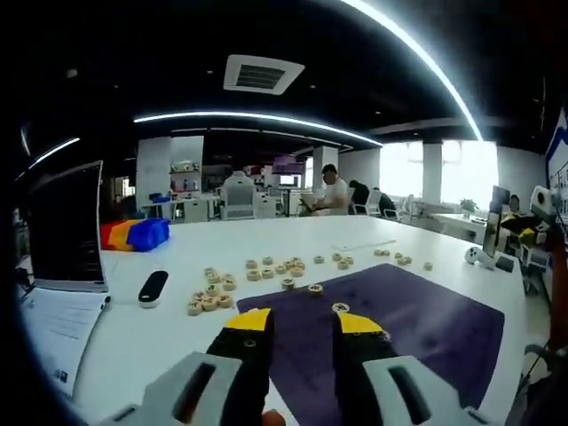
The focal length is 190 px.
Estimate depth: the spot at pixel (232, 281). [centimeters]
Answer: 34.1 cm
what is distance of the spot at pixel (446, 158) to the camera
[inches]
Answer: 133.8 in
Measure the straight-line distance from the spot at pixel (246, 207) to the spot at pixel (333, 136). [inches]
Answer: 163.4 in
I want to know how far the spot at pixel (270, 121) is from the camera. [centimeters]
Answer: 426.1 cm
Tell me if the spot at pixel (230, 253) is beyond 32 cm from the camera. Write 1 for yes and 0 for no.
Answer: 1
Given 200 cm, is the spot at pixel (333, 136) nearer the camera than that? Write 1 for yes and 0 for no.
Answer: 0
